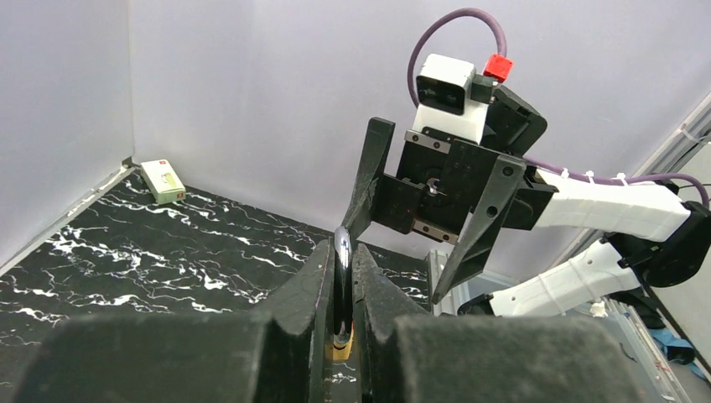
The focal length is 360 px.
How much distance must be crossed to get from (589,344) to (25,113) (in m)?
0.73

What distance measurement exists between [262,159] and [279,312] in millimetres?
759

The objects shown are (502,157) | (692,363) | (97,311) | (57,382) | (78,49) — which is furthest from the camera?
(692,363)

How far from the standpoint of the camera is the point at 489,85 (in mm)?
271

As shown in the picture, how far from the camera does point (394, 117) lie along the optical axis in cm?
70.9

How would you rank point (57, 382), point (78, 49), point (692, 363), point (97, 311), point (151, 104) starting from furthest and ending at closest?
point (692, 363) → point (151, 104) → point (78, 49) → point (97, 311) → point (57, 382)

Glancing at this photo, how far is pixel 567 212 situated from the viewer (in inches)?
16.25

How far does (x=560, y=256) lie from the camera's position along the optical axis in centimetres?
85.3

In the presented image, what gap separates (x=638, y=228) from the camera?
1.415 ft

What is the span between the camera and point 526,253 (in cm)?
86.8

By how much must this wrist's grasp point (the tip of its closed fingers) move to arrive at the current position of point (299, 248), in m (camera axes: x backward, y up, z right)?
(-0.625, -0.076, -0.102)

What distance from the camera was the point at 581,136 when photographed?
2.235ft

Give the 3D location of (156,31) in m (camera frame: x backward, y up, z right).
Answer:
(-0.684, 0.330, -0.367)

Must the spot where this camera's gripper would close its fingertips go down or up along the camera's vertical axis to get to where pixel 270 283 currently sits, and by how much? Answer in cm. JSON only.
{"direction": "down", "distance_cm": 12.9}

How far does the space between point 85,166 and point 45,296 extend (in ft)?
0.90

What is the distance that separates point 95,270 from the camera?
1.954 feet

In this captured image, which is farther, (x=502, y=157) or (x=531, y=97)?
(x=531, y=97)

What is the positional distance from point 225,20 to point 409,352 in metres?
0.75

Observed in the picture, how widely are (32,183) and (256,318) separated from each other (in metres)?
0.75

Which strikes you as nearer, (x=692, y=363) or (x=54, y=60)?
(x=54, y=60)

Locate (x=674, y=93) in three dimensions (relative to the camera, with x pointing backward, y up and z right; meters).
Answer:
(-0.620, 0.193, 0.564)

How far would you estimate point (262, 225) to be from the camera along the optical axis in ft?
2.62

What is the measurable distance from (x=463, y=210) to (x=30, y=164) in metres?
0.66

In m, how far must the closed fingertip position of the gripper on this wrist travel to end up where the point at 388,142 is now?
0.18

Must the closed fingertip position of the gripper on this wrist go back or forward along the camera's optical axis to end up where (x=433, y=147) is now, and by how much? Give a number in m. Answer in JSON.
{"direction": "forward", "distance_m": 0.162}

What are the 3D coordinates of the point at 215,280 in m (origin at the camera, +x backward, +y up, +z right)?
(-0.651, -0.135, -0.240)
